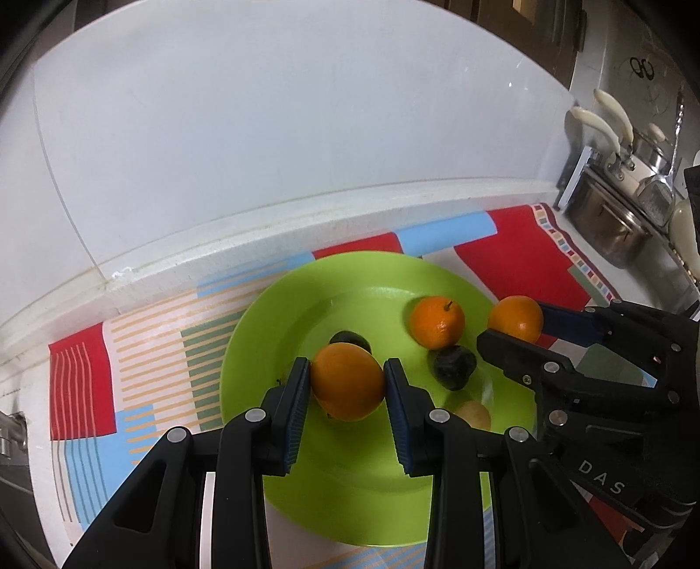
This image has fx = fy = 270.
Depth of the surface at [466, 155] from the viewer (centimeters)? 25.3
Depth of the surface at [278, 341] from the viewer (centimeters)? 17.9
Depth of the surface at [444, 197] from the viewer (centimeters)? 27.3
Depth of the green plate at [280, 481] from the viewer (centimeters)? 11.8
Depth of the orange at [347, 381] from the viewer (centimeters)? 10.4
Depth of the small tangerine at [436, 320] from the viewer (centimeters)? 17.5
